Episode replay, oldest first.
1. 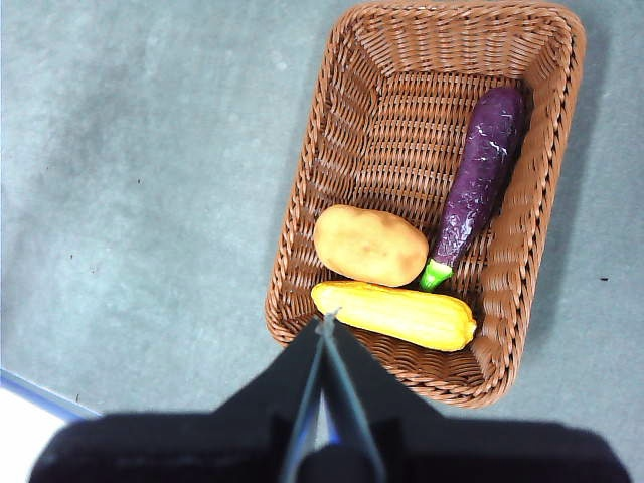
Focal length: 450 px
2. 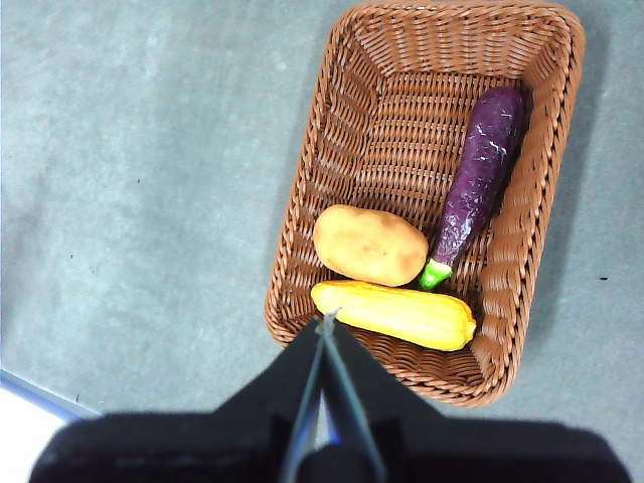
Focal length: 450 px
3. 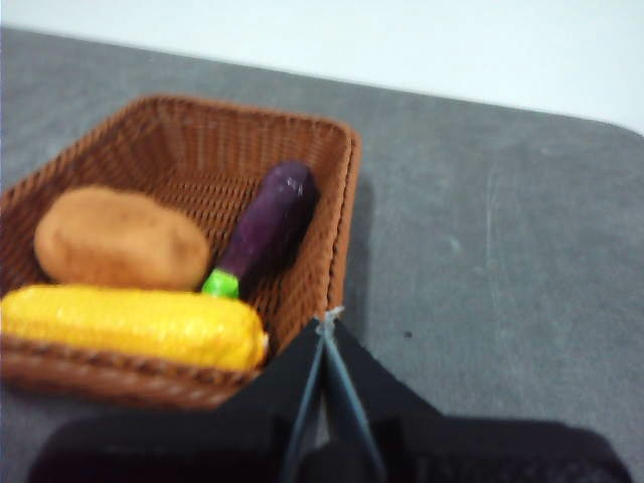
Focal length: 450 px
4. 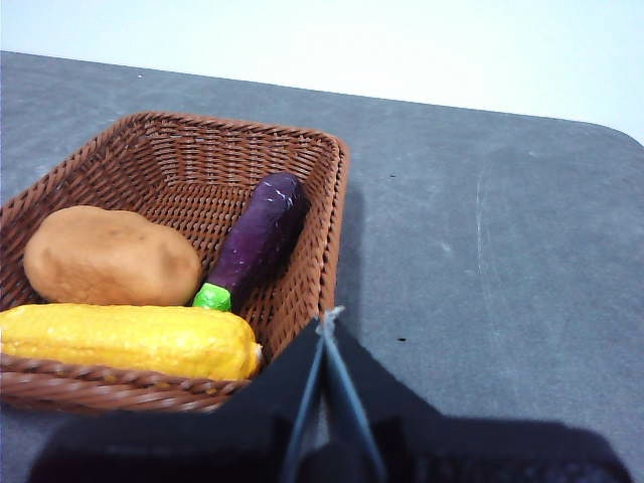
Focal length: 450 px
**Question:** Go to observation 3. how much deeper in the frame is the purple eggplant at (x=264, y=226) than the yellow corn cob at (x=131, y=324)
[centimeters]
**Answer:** 8.3cm

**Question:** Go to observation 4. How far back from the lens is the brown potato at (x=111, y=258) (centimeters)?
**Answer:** 22.7cm

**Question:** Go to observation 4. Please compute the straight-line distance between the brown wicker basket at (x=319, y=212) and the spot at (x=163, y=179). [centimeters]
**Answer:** 17.3cm

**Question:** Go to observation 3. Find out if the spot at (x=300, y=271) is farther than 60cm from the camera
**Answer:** no

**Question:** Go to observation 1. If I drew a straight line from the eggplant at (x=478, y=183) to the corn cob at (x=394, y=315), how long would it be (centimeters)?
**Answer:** 11.7cm

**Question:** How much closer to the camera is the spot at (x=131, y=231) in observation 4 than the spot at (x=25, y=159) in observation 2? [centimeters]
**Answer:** 33.0cm

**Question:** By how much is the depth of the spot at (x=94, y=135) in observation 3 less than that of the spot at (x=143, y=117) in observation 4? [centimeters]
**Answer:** 6.4cm

